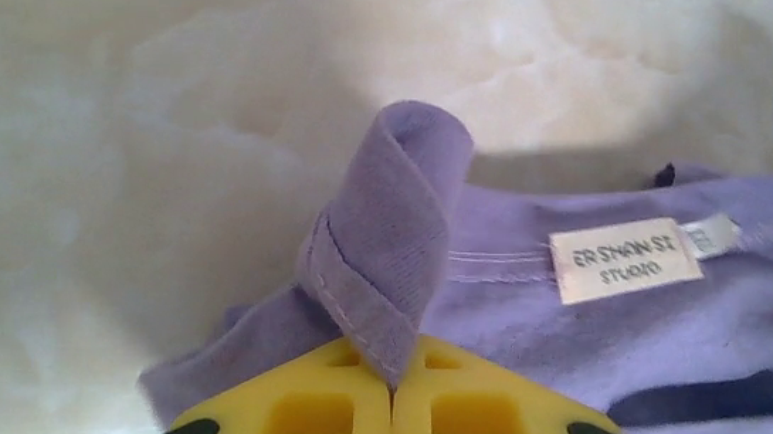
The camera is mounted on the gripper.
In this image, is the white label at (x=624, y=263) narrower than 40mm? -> Yes
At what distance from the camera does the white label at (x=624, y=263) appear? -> 135mm
